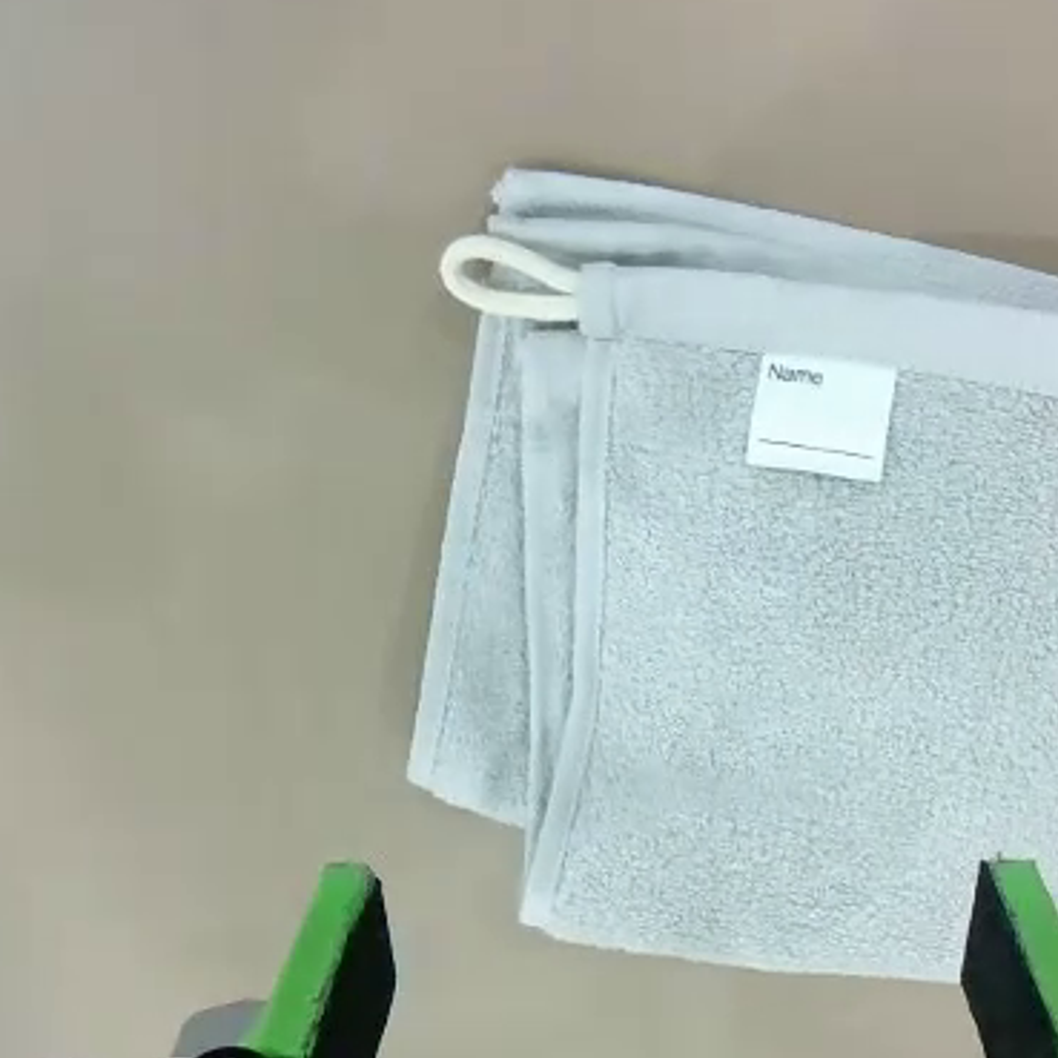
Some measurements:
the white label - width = 3 centimeters
